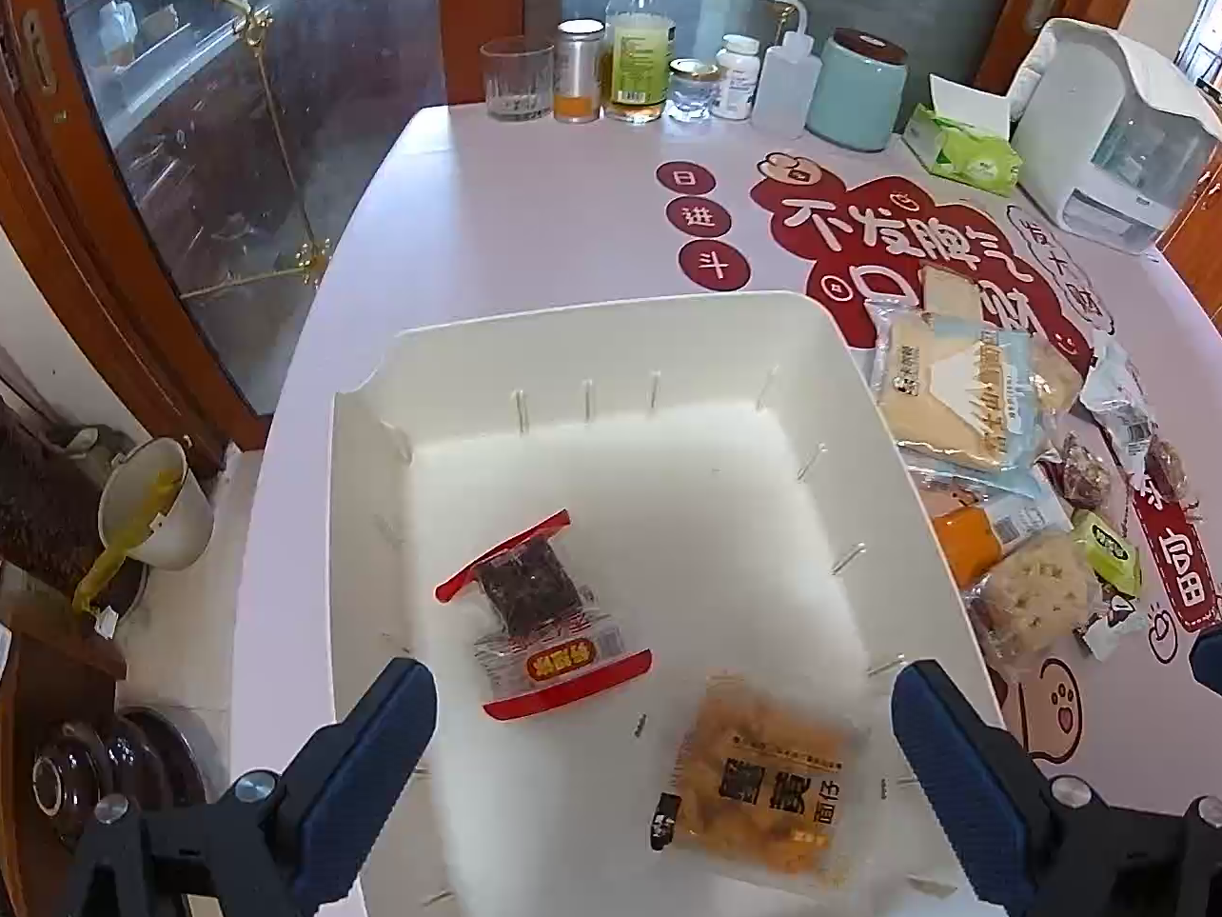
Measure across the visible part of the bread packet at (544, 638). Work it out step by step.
Physical span ~ 8.2 cm
Endpoints: (496, 546), (577, 700)
Span in the image = sqrt((577 - 496)**2 + (700 - 546)**2) = 174 px
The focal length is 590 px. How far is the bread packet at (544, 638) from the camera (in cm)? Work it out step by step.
Depth = focal length * physical span / span in the image = 590 * 8.2 / 174 = 27.8 cm
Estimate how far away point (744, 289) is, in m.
0.409
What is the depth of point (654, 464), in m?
0.325
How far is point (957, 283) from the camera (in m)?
0.435
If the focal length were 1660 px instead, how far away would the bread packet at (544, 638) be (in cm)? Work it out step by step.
Depth = focal length * physical span / span in the image = 1660 * 8.2 / 174 = 78.2 cm
